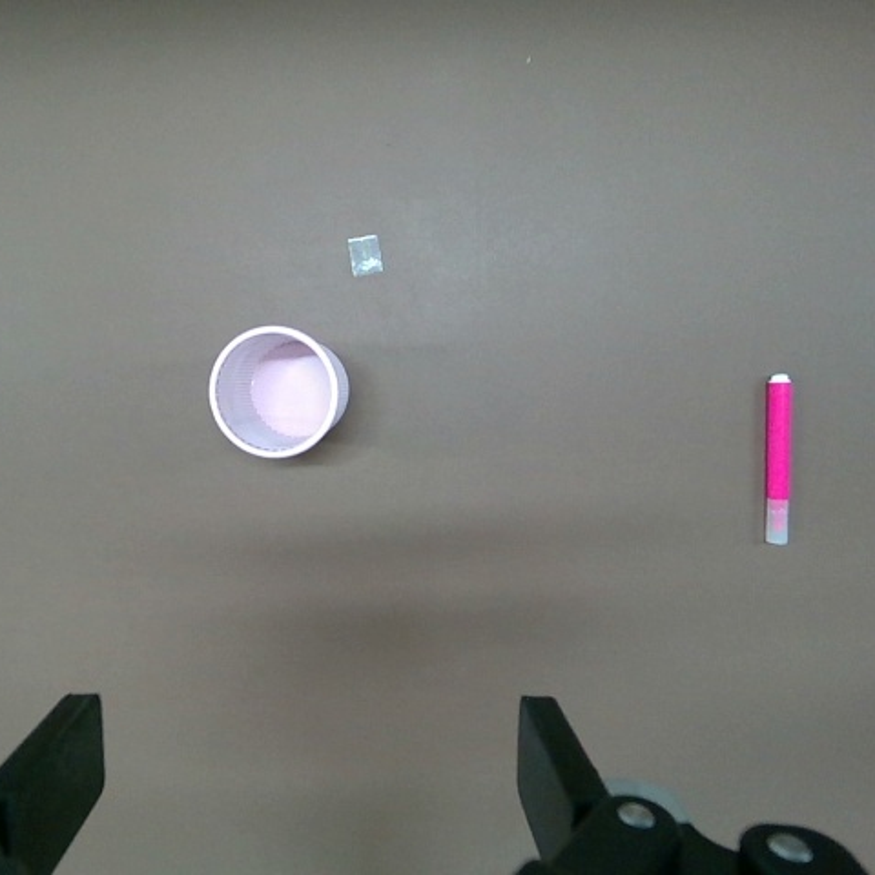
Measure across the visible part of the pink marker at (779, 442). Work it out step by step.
Actual size ≈ 13.3 cm
Edge pixels: (779, 374), (779, 544)
Apparent size = 544 − 374 = 170 px
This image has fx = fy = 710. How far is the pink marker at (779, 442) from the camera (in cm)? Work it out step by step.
Distance from the camera = focal length × actual size ÷ apparent size = 710 × 13.3 ÷ 170 = 55.5 cm
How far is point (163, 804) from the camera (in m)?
0.628
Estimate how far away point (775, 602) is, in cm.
55.8
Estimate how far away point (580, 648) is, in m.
0.577
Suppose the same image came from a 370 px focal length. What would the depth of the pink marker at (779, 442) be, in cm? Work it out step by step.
Distance from the camera = focal length × actual size ÷ apparent size = 370 × 13.3 ÷ 170 = 28.9 cm
